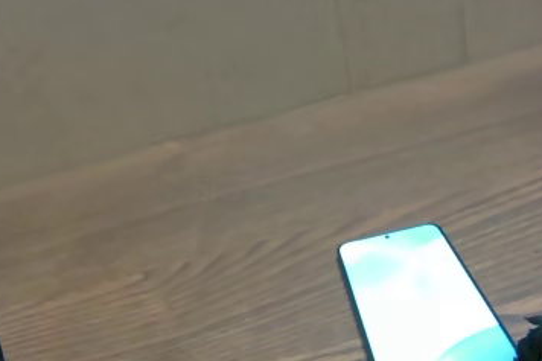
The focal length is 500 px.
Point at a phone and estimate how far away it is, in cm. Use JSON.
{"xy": [436, 337], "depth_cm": 27.7}
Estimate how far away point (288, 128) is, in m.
0.576
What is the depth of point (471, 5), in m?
0.585
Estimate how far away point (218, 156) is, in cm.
55.9
